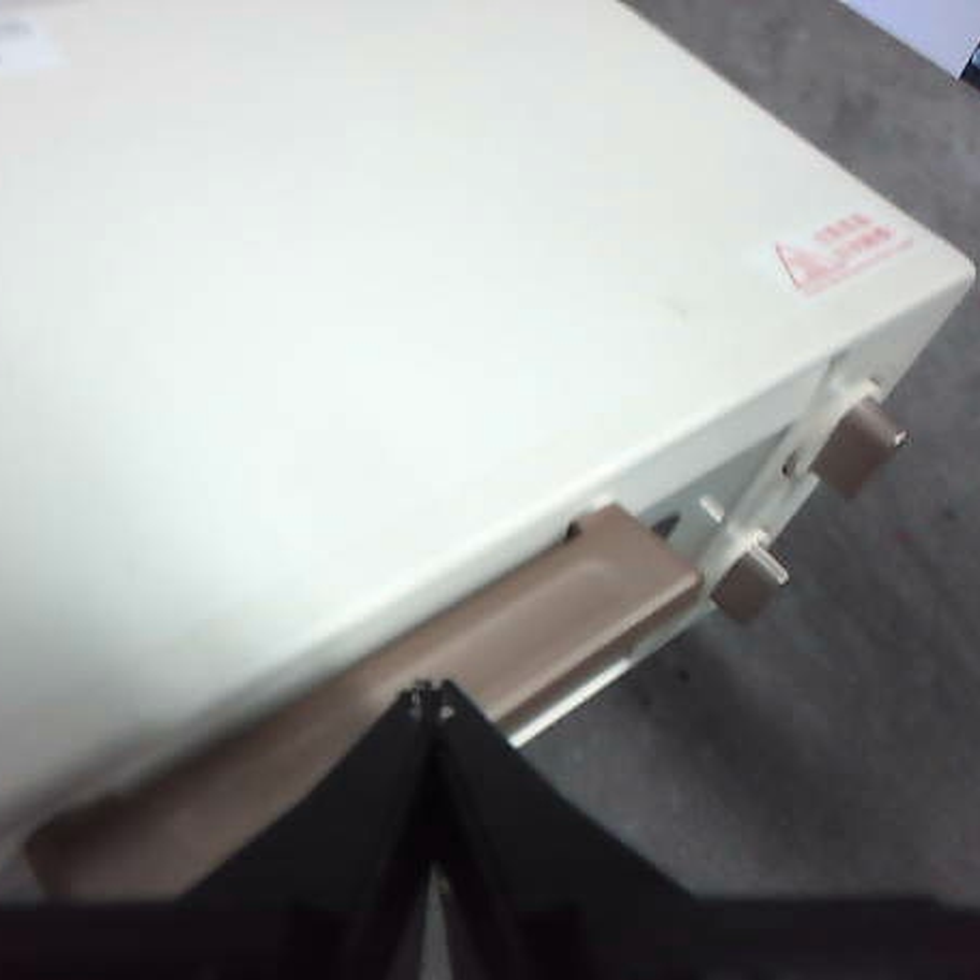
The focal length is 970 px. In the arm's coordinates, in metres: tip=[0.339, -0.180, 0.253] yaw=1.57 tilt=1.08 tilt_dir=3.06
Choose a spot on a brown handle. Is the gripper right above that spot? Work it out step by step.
Brown handle: pixel (566, 613)
Spot straight below the gripper: (403, 862)
Gap right in the image ~ 0.033 m
Gap up in the image ~ 0.056 m
Image right, in the arm's axes = (cos(yaw), sin(yaw)) = (cos(1.57), sin(1.57)) = (0.001, 1.000)
Image up, in the arm's axes = (-sin(yaw), cos(yaw)) = (-1.000, 0.001)
Move = gap right * image right + gap up * image up = 0.033 * (0.001, 1.000) + 0.056 * (-1.000, 0.001) = (-0.056, 0.033) m
New position = tip + move = (0.339, -0.180) + (-0.056, 0.033) = (0.283, -0.147) m
Length of the move = sqrt((-0.056)**2 + 0.033**2) = 0.065 m
Lined up (within 0.02 m)? 0.065 >= 0.02, so no
